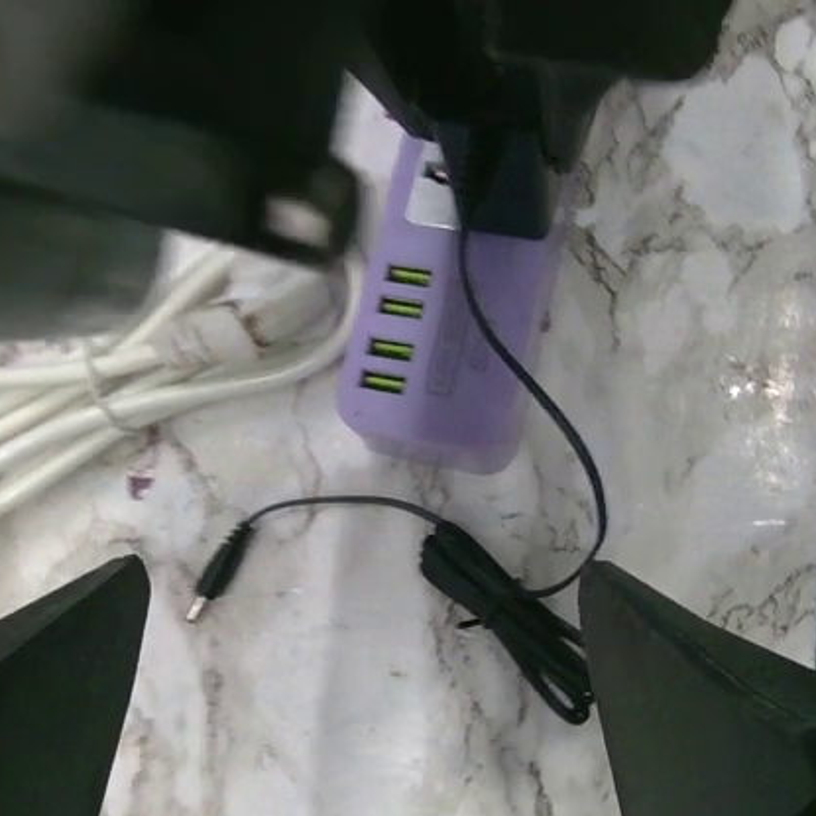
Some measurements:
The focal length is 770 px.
Give the along-axis distance from the fingertip plane to the purple power strip.
A. 68 mm B. 34 mm
-> A
The purple power strip, left of the hand or right of it?
A. left B. right
-> B
